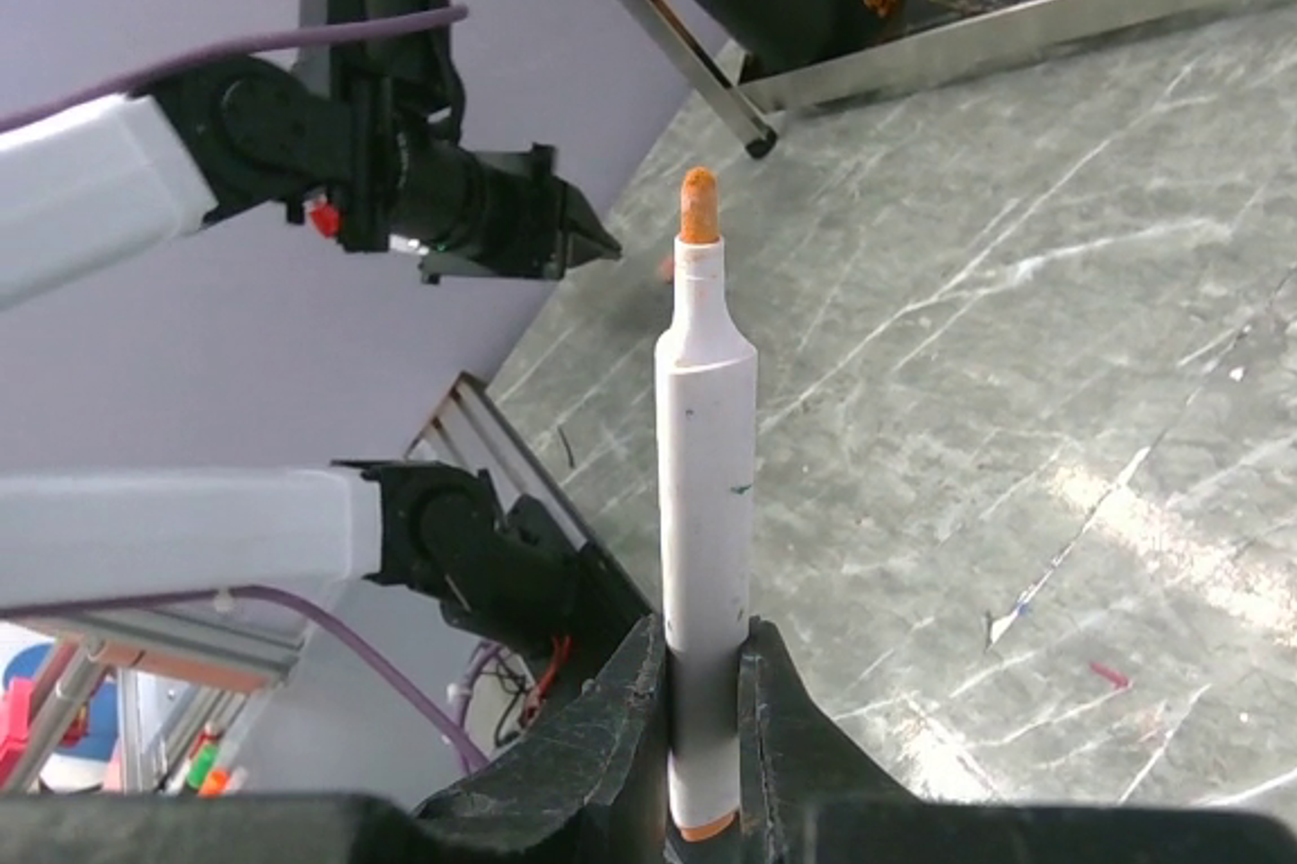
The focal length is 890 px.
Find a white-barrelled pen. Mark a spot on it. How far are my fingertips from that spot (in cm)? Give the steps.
Where the fingertips would meet: at (706, 642), depth ≈ 14.9 cm
White-barrelled pen: at (702, 447), depth ≈ 11.3 cm
Forward = object depth − fingertip depth = 11.3 − 14.9 = -3.6 cm
Right of the fingertips ≈ 0.1 cm
Down from the fingertips ≈ -2.9 cm
Distance = √(forward² + right² + down²) = √((-3.6)² + 0.1² + (-2.9)²) = 4.6 cm
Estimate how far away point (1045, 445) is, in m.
0.393
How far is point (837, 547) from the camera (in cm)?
44.7
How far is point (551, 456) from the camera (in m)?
0.646
